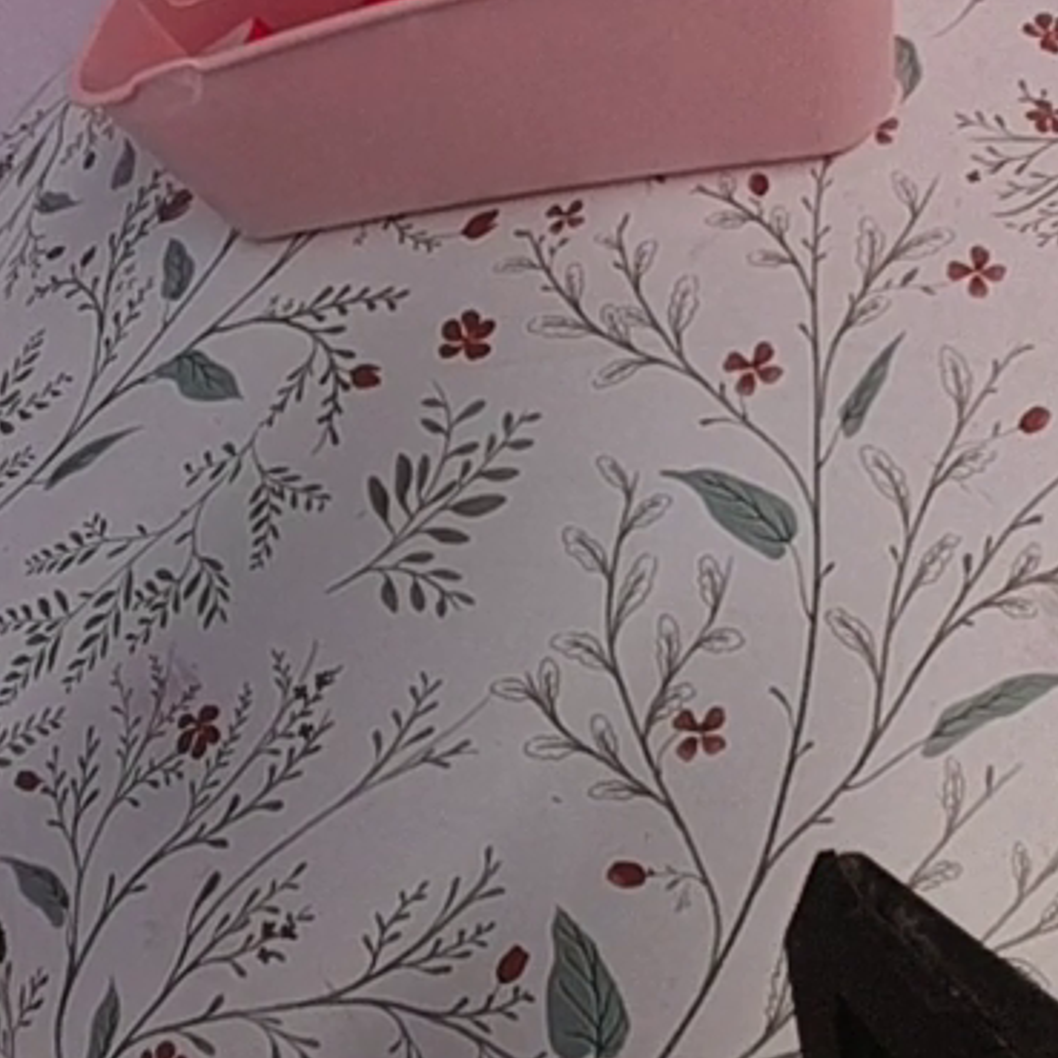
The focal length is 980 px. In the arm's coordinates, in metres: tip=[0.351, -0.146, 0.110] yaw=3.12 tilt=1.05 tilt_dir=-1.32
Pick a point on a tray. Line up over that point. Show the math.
Tray: at (629, 27)
Spot straight below the gripper: (620, 932)
Error right in the picture ≈ 0.039 m
Error up in the picture ≈ 0.181 m
Picture right, in the arm's axes = (cos(yaw), sin(yaw)) = (cos(3.12), sin(3.12)) = (-1.000, 0.022)
Picture up, in the arm's axes = (-sin(yaw), cos(yaw)) = (-0.022, -1.000)
Move = error right × picture right + error up × picture up = 0.039 × (-1.000, 0.022) + 0.181 × (-0.022, -1.000) = (-0.043, -0.180) m
Target = tip + move = (0.351, -0.146) + (-0.043, -0.180) = (0.308, -0.326) m
Length of the move = √((-0.043)² + (-0.180)²) = 0.185 m
Already lined up (within 0.02 m)? 0.185 ≥ 0.02, so no
